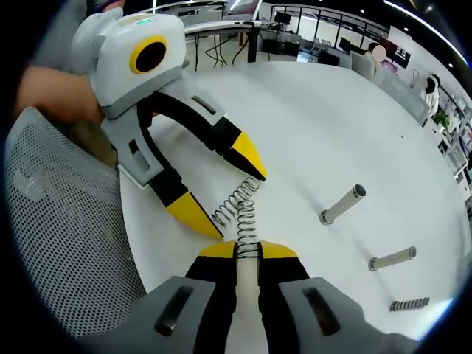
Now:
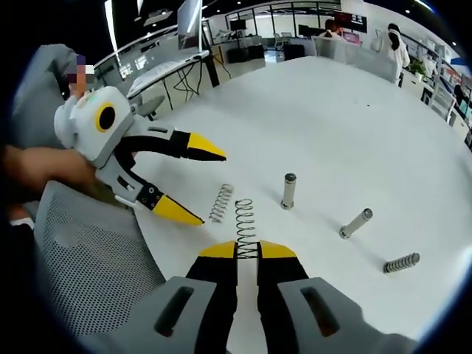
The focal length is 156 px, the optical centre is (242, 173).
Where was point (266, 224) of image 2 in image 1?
[295, 238]
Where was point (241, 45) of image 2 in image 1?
[279, 38]
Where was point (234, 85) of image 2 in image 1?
[272, 67]
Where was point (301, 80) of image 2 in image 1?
[341, 87]
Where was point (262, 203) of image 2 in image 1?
[295, 209]
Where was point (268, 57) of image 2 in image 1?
[300, 57]
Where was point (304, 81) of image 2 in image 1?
[345, 90]
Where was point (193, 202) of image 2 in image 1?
[202, 182]
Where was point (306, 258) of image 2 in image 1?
hidden
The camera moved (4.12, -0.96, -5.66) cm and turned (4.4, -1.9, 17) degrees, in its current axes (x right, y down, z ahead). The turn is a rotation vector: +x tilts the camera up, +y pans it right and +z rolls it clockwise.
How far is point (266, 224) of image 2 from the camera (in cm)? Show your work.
In image 1: (295, 238)
Lens distortion: too large to triangulate
Estimated depth ≈ 18.0 cm
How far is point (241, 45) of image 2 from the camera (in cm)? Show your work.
In image 1: (279, 38)
Lens distortion: too large to triangulate
Estimated depth ≈ 371.1 cm
